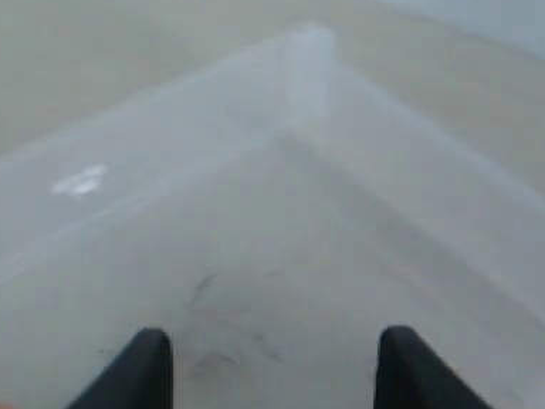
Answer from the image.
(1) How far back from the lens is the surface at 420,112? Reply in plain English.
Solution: Its depth is about 49.9 centimeters.
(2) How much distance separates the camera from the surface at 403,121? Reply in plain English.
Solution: 39.3 centimeters, roughly.
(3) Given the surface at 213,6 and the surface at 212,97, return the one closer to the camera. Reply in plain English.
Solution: Going with the surface at 212,97.
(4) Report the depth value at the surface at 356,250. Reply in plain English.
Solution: I'd estimate 40.1 centimeters.
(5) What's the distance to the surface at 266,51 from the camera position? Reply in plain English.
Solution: Its depth is about 41.5 centimeters.
